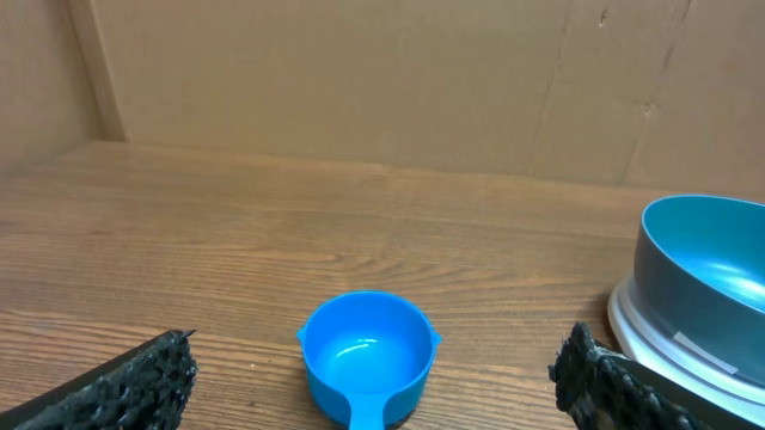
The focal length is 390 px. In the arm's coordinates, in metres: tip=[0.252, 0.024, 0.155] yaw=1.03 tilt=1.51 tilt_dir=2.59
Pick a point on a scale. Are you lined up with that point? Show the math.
Scale: pixel (665, 352)
Spot straight below the gripper: below the picture
Offset right in the picture ≈ 0.210 m
Offset up in the picture ≈ 0.121 m
Picture right, in the arm's axes = (cos(yaw), sin(yaw)) = (cos(1.03), sin(1.03)) = (0.515, 0.857)
Picture up, in the arm's axes = (-sin(yaw), cos(yaw)) = (-0.857, 0.515)
Move = offset right × picture right + offset up × picture up = 0.210 × (0.515, 0.857) + 0.121 × (-0.857, 0.515) = (0.004, 0.242) m
Goal = tip + move = (0.252, 0.024) + (0.004, 0.242) = (0.256, 0.266) m
Length of the move = √(0.004² + 0.242²) = 0.242 m
Lined up (within 0.02 m)? 0.242 ≥ 0.02, so no
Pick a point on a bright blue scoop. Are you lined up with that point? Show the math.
Bright blue scoop: pixel (367, 336)
Spot straight below the gripper: below the picture
Offset right in the picture ≈ -0.002 m
Offset up in the picture ≈ 0.146 m
Picture right, in the arm's axes = (cos(yaw), sin(yaw)) = (cos(1.03), sin(1.03)) = (0.515, 0.857)
Picture up, in the arm's axes = (-sin(yaw), cos(yaw)) = (-0.857, 0.515)
Move = offset right × picture right + offset up × picture up = -0.002 × (0.515, 0.857) + 0.146 × (-0.857, 0.515) = (-0.126, 0.073) m
Goal = tip + move = (0.252, 0.024) + (-0.126, 0.073) = (0.126, 0.097) m
Length of the move = √((-0.126)² + 0.073²) = 0.146 m
Lined up (within 0.02 m)? 0.146 ≥ 0.02, so no
